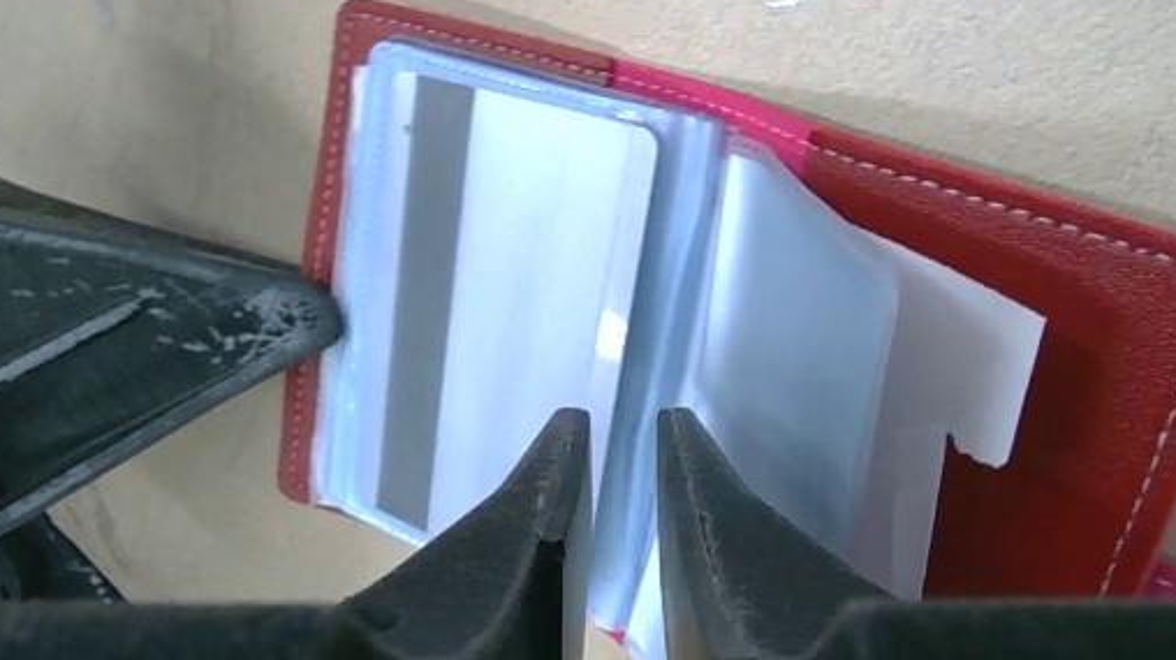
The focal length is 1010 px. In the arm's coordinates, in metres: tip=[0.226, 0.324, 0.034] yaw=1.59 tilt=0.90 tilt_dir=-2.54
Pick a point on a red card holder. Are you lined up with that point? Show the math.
Red card holder: pixel (1052, 522)
Where the gripper would land if it went straight down: (711, 390)
Gap right in the picture ≈ 0.056 m
Gap up in the picture ≈ -0.010 m
Picture right, in the arm's axes = (cos(yaw), sin(yaw)) = (cos(1.59), sin(1.59)) = (-0.019, 1.000)
Picture up, in the arm's axes = (-sin(yaw), cos(yaw)) = (-1.000, -0.019)
Move = gap right × picture right + gap up × picture up = 0.056 × (-0.019, 1.000) + (-0.010) × (-1.000, -0.019) = (0.009, 0.056) m
New position = tip + move = (0.226, 0.324) + (0.009, 0.056) = (0.235, 0.380) m
Length of the move = √(0.009² + 0.056²) = 0.057 m
Lined up (within 0.02 m)? 0.057 ≥ 0.02, so no
